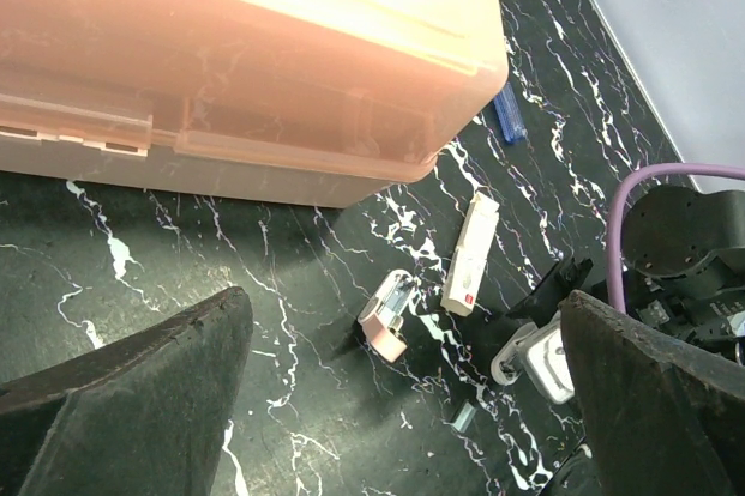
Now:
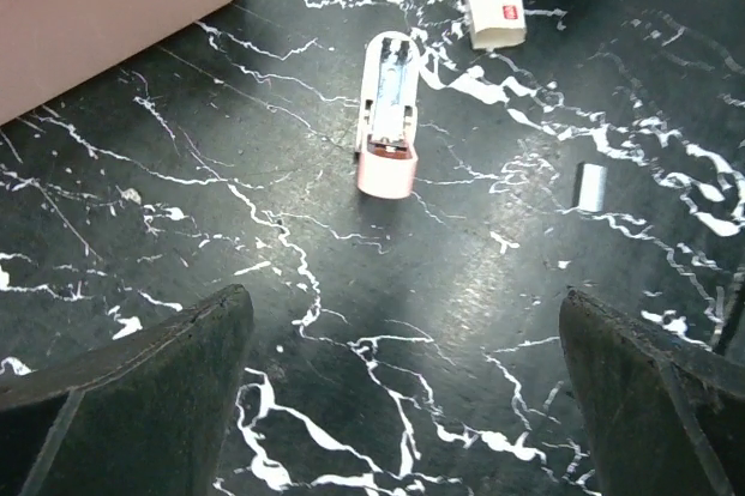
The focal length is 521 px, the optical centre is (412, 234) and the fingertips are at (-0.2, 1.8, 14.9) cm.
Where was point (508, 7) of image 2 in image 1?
[469, 296]
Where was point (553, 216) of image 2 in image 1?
[438, 421]
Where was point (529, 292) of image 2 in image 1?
[404, 460]
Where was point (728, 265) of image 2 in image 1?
out of view
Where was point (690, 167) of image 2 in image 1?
[518, 435]
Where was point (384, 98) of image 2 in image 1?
[388, 303]
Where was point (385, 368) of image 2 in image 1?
[303, 462]
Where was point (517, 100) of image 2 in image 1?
[448, 345]
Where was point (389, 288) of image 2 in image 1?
[330, 411]
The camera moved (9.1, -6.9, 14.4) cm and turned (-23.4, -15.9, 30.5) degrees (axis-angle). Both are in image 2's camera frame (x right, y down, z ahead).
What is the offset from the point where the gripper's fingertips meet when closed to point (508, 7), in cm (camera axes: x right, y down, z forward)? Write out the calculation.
In image 1: (469, 296)
Lens distortion: small
Without the rotation = (469, 296) rotated by (23.4, 15.9, -30.5) degrees = (592, -2)
Shift in x = 592 - 508 = 84 px
Pixels from centre = 592 - 412 = 180 px
Depth = (focal length * move right - pixels from centre * move ahead) / shift = (521 * 9.1 - 180 * 14.4) / 84 = (4741.1 - 2592) / 84 = 2149.1 / 84 = 25.6 cm
Right of the camera = (x - centre x) * depth / focal length = (508 - 412) * 25.6 / 521 = 4.7 cm
Down from the camera = (y - centre y) * depth / focal length = (7 - 234) * 25.6 / 521 = -11.2 cm
Offset = (right, down, depth) - fingertips = (4.7, -11.2, 25.6) - (-0.2, 1.8, 14.9) = (4.9, -13.0, 10.7) cm
Is that point where the fingertips would close? no
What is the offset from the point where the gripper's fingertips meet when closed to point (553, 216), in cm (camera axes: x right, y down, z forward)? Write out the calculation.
In image 1: (438, 421)
Lens distortion: small
Without the rotation = (438, 421) rotated by (23.4, 15.9, -30.5) degrees = (618, 136)
Shift in y = 136 - 216 = -80 px
Pixels from centre = 136 - 234 = -98 px
Depth = (focal length * move down - pixels from centre * move ahead) / shift = (521 * (-6.9) - (-98) * 14.4) / (-80) = (-3594.9 - (-1411.2)) / (-80) = -2183.7 / (-80) = 27.3 cm
Right of the camera = (x - centre x) * depth / focal length = (553 - 412) * 27.3 / 521 = 7.4 cm
Down from the camera = (y - centre y) * depth / focal length = (216 - 234) * 27.3 / 521 = -0.9 cm
Offset = (right, down, depth) - fingertips = (7.4, -0.9, 27.3) - (-0.2, 1.8, 14.9) = (7.6, -2.7, 12.4) cm
Is that point where the fingertips would close? no
